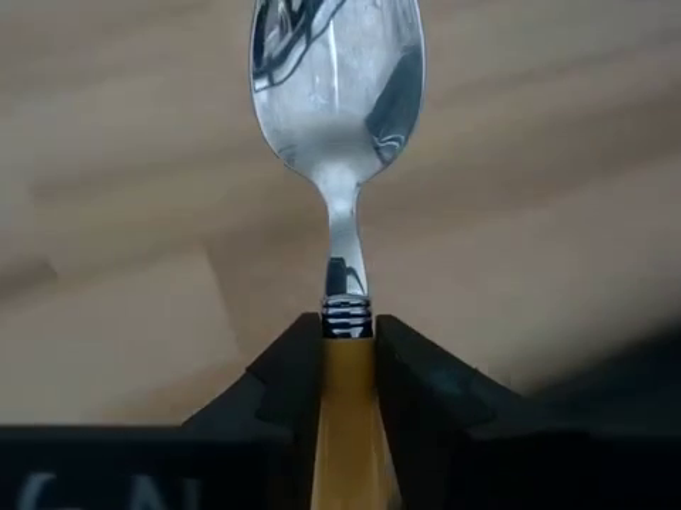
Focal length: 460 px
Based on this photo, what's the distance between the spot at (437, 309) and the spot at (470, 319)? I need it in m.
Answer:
0.013
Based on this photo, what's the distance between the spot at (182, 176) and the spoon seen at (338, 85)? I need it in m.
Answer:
0.080
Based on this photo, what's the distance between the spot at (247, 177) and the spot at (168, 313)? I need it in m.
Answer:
0.055
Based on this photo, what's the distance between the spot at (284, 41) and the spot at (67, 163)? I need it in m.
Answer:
0.098
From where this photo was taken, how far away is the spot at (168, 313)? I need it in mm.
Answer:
152
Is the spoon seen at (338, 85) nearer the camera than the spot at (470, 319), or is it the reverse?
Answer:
spoon seen at (338, 85)
